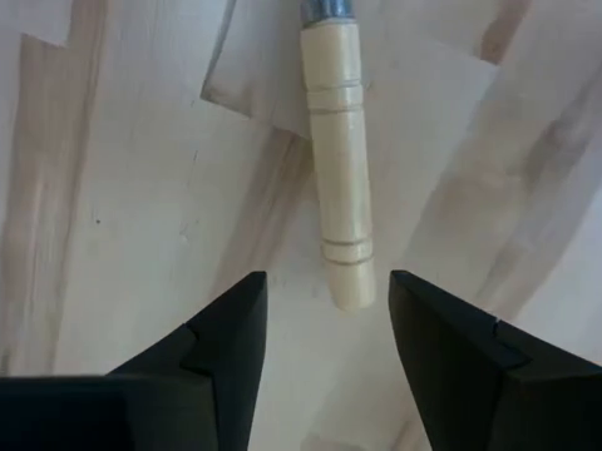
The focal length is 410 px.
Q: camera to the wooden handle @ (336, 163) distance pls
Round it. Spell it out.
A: thirteen centimetres
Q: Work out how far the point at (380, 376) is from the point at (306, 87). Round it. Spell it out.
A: thirteen centimetres
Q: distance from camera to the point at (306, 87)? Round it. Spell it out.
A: twelve centimetres
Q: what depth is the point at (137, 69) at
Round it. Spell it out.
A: thirteen centimetres
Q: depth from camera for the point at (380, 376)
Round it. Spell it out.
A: eighteen centimetres
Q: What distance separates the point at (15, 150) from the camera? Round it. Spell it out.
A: fourteen centimetres
